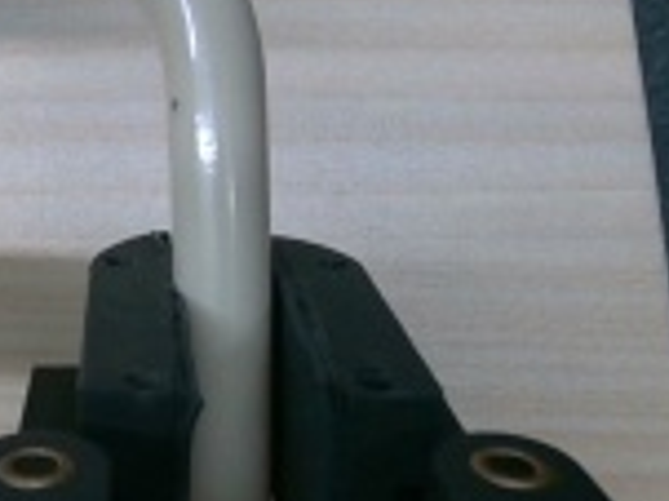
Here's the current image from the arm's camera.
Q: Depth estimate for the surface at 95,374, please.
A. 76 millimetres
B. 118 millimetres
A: A
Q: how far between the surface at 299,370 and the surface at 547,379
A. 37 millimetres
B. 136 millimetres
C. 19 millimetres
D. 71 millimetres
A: D
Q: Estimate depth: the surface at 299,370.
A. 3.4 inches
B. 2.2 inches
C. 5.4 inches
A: A
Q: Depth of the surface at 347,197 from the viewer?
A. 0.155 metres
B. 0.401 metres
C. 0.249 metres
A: A
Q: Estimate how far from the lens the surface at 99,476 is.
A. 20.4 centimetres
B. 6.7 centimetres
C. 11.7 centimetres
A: B
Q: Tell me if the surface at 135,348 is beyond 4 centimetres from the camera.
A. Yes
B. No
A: A
